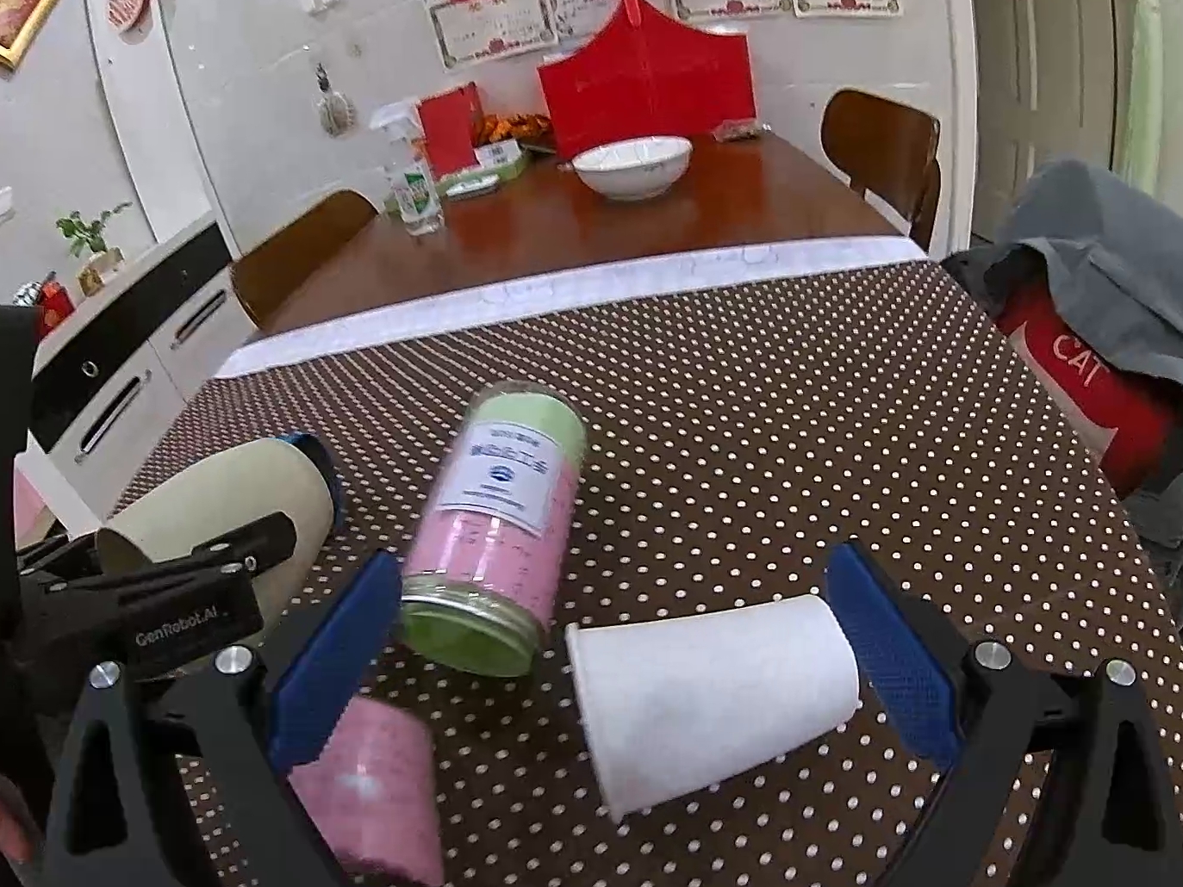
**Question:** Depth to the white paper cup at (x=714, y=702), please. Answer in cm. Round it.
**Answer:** 14

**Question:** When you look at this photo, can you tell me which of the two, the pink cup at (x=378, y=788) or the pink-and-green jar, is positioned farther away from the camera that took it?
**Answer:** pink-and-green jar

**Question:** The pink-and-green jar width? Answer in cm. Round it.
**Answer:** 6

